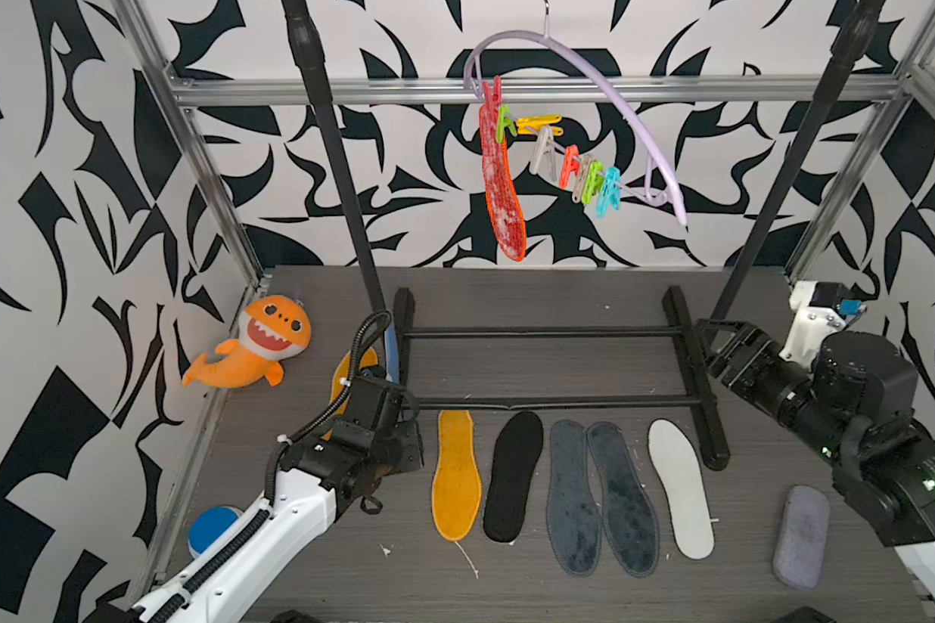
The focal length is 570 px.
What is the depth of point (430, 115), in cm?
100.3
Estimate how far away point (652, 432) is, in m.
0.975
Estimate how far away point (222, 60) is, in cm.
90.1
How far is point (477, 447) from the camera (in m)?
0.979
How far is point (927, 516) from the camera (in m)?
0.428
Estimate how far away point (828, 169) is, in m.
1.087
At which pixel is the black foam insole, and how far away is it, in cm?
(520, 444), 97.9 cm
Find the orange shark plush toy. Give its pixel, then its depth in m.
(275, 329), 1.025 m
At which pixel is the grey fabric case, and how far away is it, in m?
(799, 549), 0.835 m
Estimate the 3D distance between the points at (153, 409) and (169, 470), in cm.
11.6
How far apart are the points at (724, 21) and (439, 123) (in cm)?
48.3
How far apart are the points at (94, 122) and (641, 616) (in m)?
1.036
